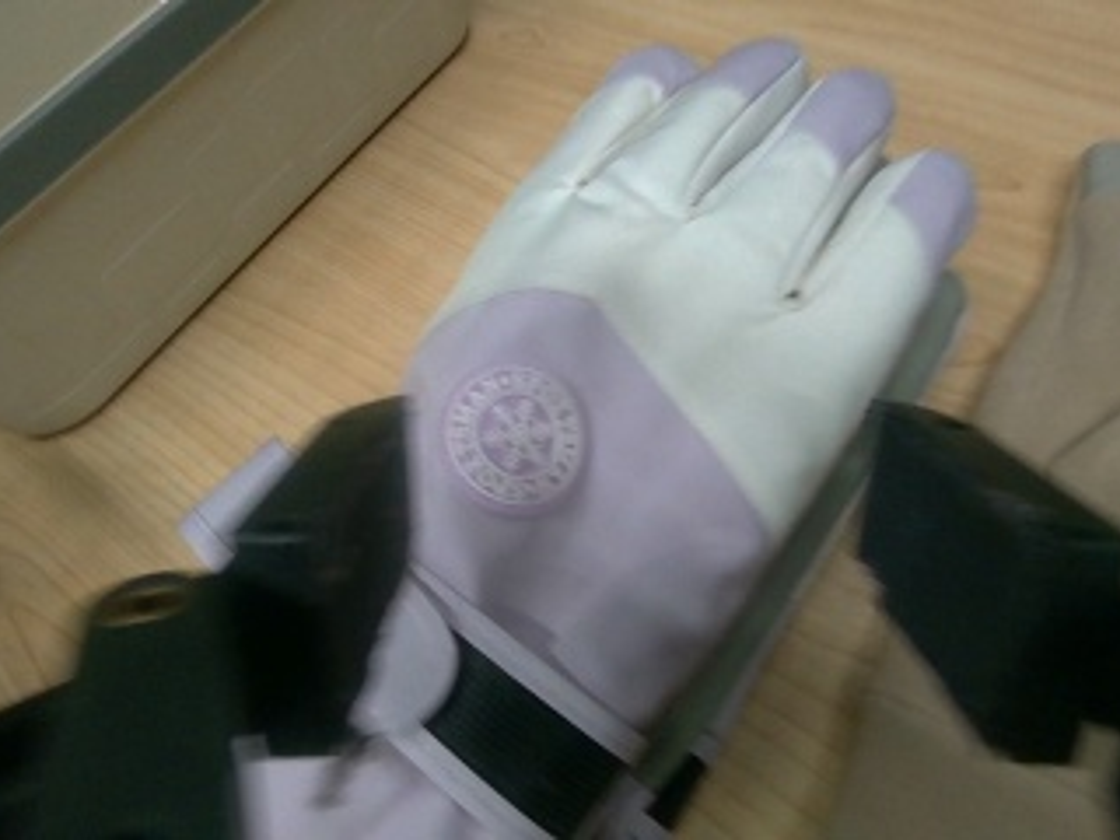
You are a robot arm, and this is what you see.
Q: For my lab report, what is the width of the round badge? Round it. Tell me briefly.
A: Best guess: 1 inch.
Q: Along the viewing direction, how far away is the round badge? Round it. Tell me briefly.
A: Roughly 6 inches.
